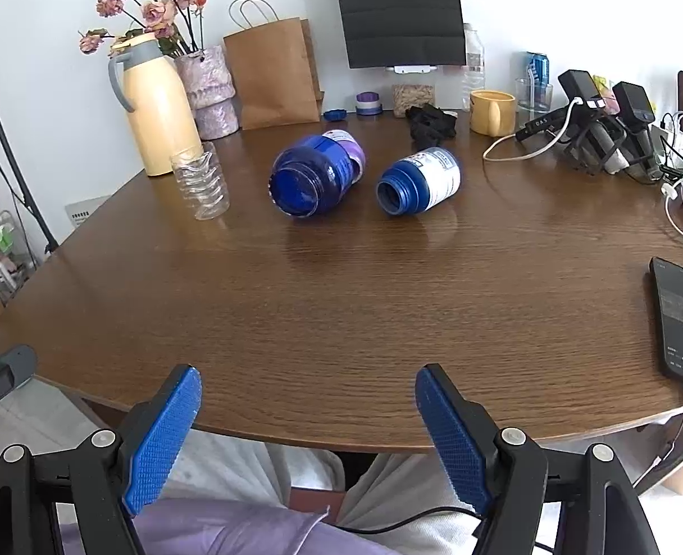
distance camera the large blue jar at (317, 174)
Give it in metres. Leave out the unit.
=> 0.359
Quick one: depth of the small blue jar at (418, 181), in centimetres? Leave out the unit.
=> 34.8
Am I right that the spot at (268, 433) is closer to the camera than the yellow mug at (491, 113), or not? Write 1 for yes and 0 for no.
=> 1
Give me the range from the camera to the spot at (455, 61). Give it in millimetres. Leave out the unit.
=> 589
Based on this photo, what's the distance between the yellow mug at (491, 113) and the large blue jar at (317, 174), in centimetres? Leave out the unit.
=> 39.2
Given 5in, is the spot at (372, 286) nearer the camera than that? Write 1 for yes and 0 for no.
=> 0
